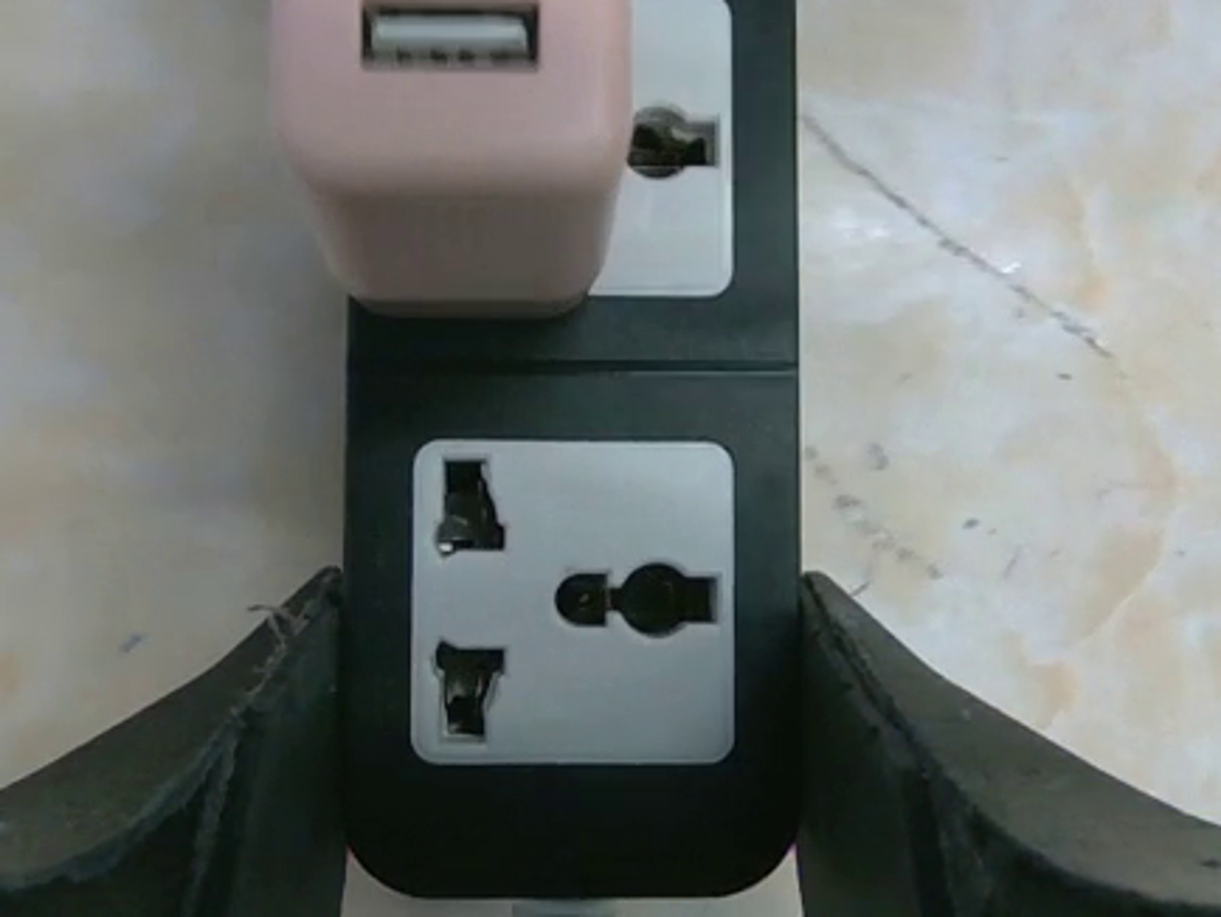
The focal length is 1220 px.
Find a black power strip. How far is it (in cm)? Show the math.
Position in the image: (642, 367)
Edge pixels: (350, 336), (797, 336)
Size in the image = 797 - 350 = 447 px
Actual size ≈ 4.8 cm
Depth = focal length · actual size / size in the image = 1220 · 4.8 / 447 = 13.1 cm
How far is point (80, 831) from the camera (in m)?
0.074
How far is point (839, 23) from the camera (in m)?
0.170
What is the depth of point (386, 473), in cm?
12.7
